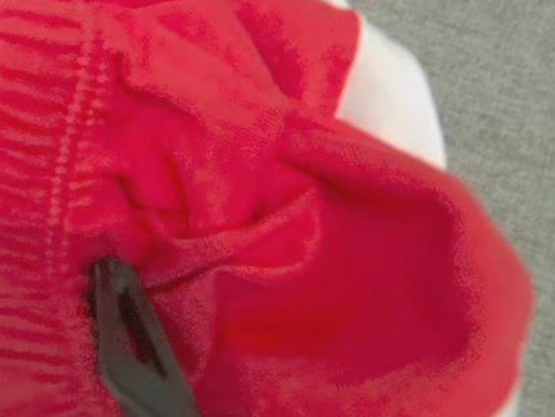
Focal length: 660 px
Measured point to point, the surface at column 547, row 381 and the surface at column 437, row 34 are 8 centimeters apart.
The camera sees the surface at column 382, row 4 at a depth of 17 centimeters.
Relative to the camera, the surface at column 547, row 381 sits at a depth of 16 centimeters.
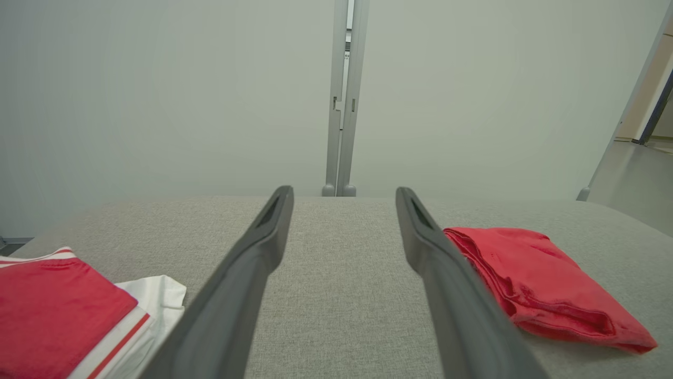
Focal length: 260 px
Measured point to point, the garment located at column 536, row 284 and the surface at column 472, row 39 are 68 centimeters apart.
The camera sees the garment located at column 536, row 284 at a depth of 22 centimeters.
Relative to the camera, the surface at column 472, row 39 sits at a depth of 67 centimeters.
